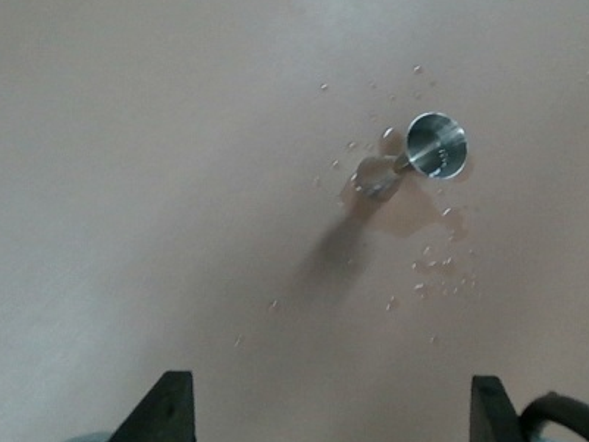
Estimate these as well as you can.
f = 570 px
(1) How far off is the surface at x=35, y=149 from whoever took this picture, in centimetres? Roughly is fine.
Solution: 44 cm
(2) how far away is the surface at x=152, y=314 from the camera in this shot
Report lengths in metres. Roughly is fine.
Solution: 0.45 m
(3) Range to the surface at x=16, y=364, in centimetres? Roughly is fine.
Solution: 42 cm
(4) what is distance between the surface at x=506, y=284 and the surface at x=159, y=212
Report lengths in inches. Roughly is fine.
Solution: 12 in
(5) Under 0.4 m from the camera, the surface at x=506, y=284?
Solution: No
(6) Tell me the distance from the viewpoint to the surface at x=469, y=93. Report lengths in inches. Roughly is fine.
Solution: 21 in
